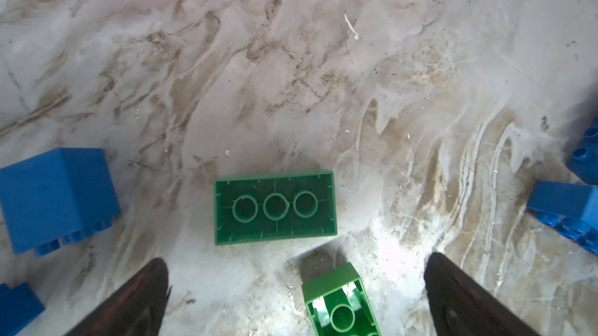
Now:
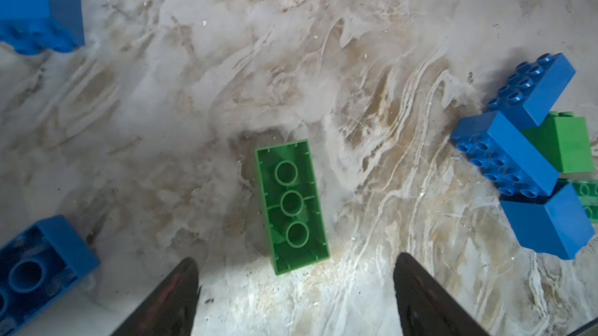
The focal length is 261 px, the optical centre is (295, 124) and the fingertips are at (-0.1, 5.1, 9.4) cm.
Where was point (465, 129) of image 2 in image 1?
[548, 202]
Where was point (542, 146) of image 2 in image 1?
out of view
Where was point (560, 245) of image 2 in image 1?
out of view
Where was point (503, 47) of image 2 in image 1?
[585, 70]
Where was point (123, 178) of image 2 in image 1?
[183, 335]
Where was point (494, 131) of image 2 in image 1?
[590, 216]
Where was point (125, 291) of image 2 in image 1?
out of view
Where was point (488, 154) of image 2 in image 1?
[584, 237]
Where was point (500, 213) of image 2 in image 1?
out of view
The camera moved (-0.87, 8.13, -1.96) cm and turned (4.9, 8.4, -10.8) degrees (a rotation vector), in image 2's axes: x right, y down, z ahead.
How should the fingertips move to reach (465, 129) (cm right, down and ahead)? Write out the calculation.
Match in image 1: (548, 202)
Lens distortion: small
Corrected for the turn = (548, 202) rotated by (-4.9, -8.4, 10.8) degrees = (471, 256)
Shift in y = 256 - 129 = 127 px
Pixels from centre = 256 - 124 = 132 px
Depth = (focal length * move down - pixels from centre * move ahead) / shift = (261 * 8.13 - 132 * (-1.96)) / 127 = (2121.93 - (-258.72)) / 127 = 2380.65 / 127 = 18.7 cm
Right of the camera = (x - centre x) * depth / focal length = (465 - 295) * 18.7 / 261 = 12.2 cm
Down from the camera = (y - centre y) * depth / focal length = (129 - 124) * 18.7 / 261 = 0.4 cm
From the fingertips = (right, down, depth) - fingertips = (12.2, 0.4, 18.7) - (-0.1, 5.1, 9.4) = (12.3, -4.7, 9.3) cm
Would closing now pinch that exact spot? no
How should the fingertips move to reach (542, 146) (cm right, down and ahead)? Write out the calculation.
Match in image 1: out of view, so can't triangulate
Estimated depth ≈ 19.7 cm
Right of the camera ≈ 18.7 cm
Down from the camera ≈ 1.5 cm
From the fingertips = (right, down, depth) - fingertips = (18.7, 1.5, 19.7) - (-0.1, 5.1, 9.4) = (18.8, -3.6, 10.3) cm
Would closing now pinch that exact spot? no
